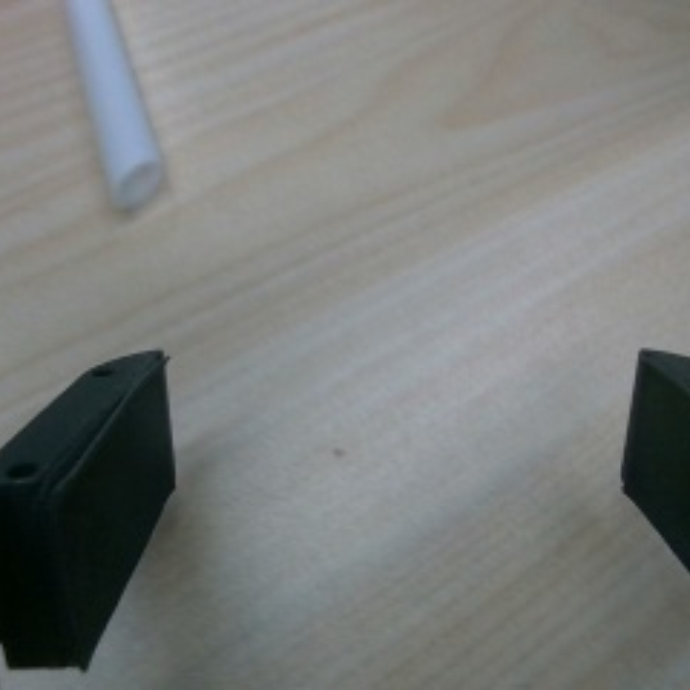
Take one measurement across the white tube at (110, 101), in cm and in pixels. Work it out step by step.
Actual span ≈ 1.1 cm
Edges: (91, 107), (138, 95)
Apparent span = √((138 − 91)² + (107 − 95)²) = 49 px
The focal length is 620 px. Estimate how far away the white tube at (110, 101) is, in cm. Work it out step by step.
Distance from the camera = focal length × actual span / apparent span = 620 × 1.1 / 49 = 13.9 cm
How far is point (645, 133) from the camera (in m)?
0.159
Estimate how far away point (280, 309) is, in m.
0.126
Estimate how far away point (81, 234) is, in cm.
13.3
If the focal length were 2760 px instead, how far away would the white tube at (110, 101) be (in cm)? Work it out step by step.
Distance from the camera = focal length × actual span / apparent span = 2760 × 1.1 / 49 = 62.0 cm
